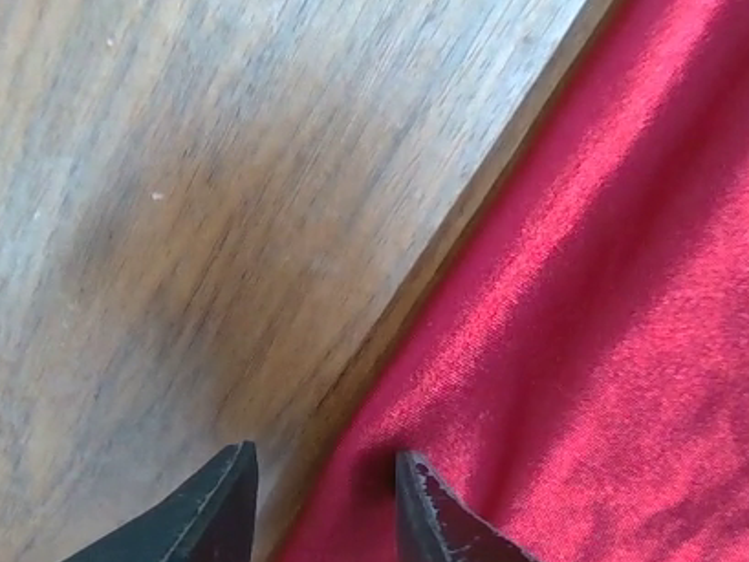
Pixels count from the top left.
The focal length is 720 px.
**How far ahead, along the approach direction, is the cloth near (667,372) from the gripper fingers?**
0.024 m.

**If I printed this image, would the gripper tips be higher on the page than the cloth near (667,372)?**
No.

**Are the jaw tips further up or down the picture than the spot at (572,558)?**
Up.

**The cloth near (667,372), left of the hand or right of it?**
Right.

